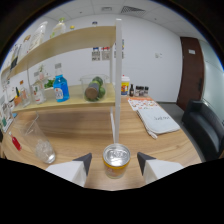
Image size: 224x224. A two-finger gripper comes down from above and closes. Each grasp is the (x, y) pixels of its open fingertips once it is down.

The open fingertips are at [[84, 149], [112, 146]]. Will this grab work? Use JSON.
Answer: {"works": false, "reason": "finger_hits_object"}

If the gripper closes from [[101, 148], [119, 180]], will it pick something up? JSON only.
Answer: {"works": true}

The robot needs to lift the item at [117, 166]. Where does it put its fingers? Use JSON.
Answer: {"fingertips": [[98, 158], [133, 161]]}

